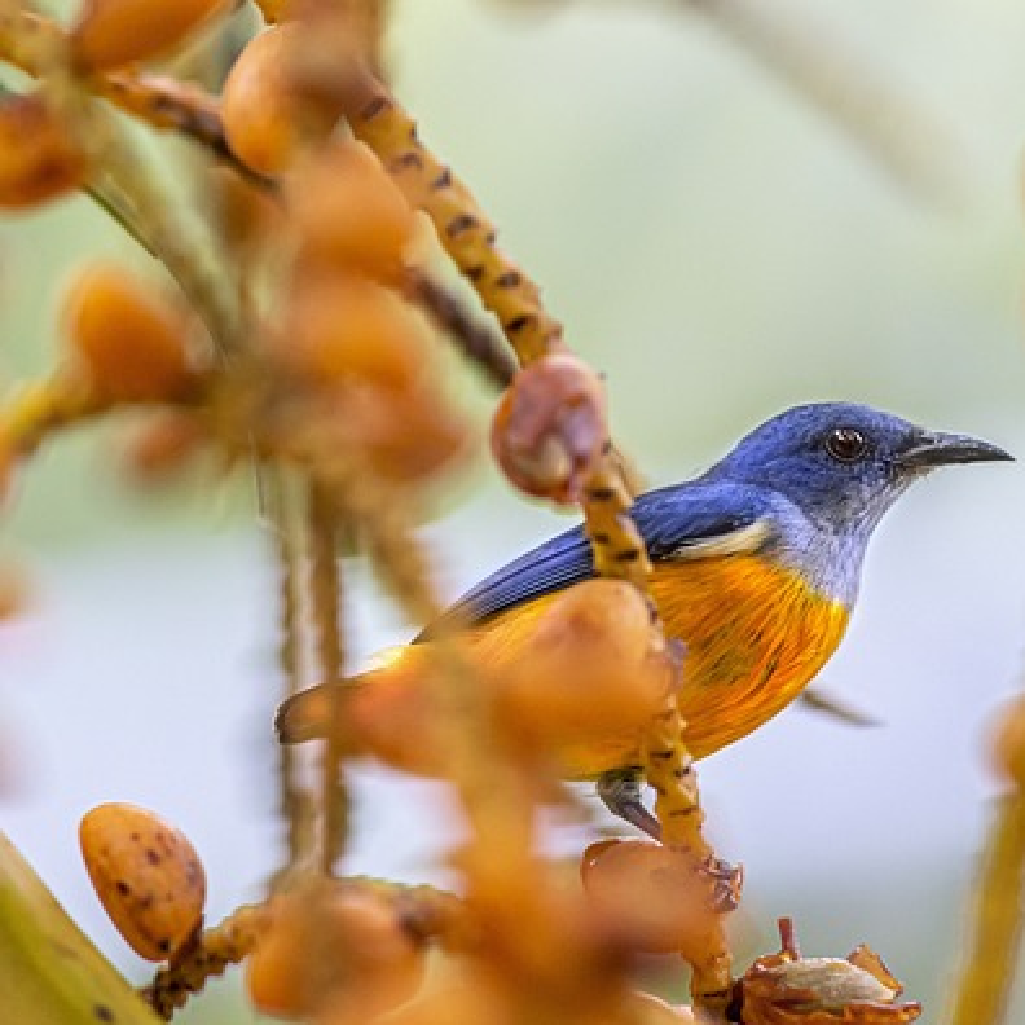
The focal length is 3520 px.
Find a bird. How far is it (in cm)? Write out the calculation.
Pixel: (723, 578)
Edge pixels: (283, 738), (977, 438)
Size in pixels = √((977 - 283)² + (738 - 438)²) = 756 px
Physical size ≈ 8.6 cm
Distance = focal length · physical size / size in pixels = 3520 · 8.6 / 756 = 40.0 cm
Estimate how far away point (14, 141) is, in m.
0.240
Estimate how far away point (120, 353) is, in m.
0.252
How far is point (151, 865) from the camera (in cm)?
24.3
